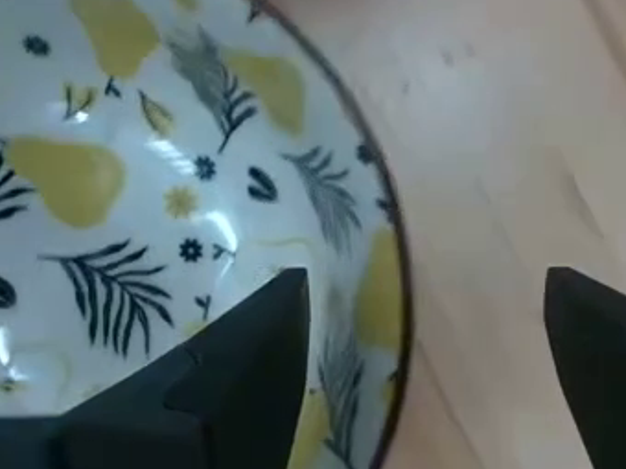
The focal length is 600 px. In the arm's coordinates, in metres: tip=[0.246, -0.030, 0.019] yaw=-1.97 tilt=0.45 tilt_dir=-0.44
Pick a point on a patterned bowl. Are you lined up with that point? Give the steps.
Patterned bowl: at (76, 142)
Going straight down, the gripper lands at: (412, 274)
Gap right in the picture ≈ -0.073 m
Gap up in the picture ≈ 0.028 m
Picture right, in the arm's axes = (cos(yaw), sin(yaw)) = (cos(-1.97), sin(-1.97)) = (-0.389, -0.921)
Picture up, in the arm's axes = (-sin(yaw), cos(yaw)) = (0.921, -0.389)
Move = gap right × picture right + gap up × picture up = -0.073 × (-0.389, -0.921) + 0.028 × (0.921, -0.389) = (0.054, 0.056) m
Target = tip + move = (0.246, -0.030) + (0.054, 0.056) = (0.300, 0.026) m
Distance to move = √(0.054² + 0.056²) = 0.078 m
Lined up (within 0.02 m)? 0.078 ≥ 0.02, so no
